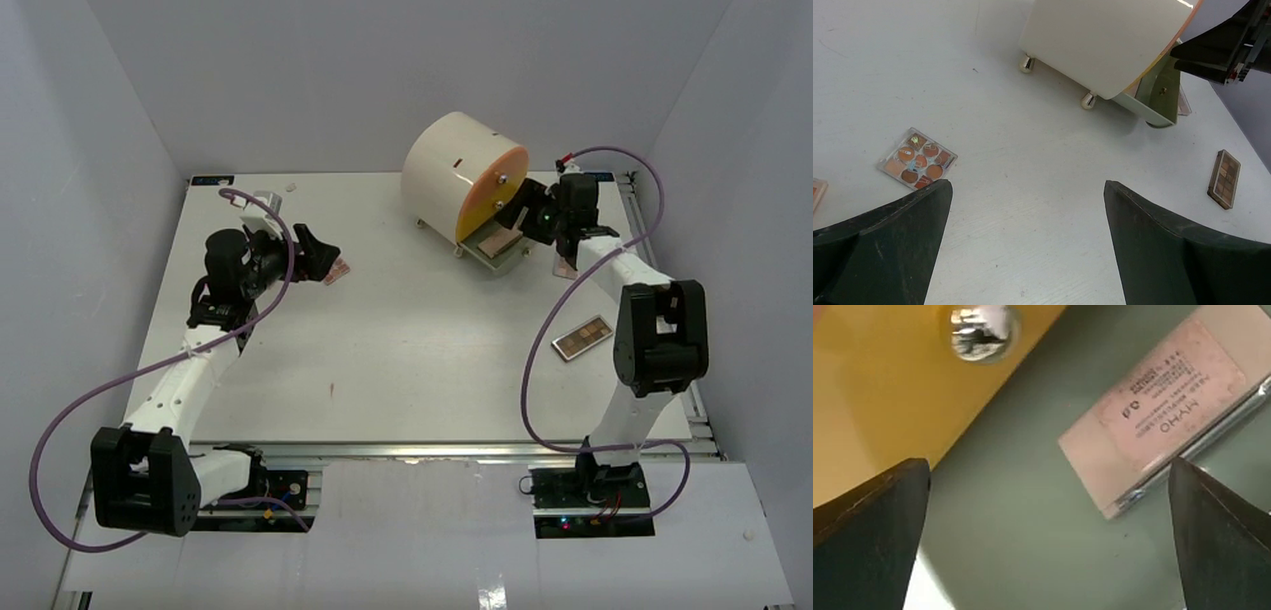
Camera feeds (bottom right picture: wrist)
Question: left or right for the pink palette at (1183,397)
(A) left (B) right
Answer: B

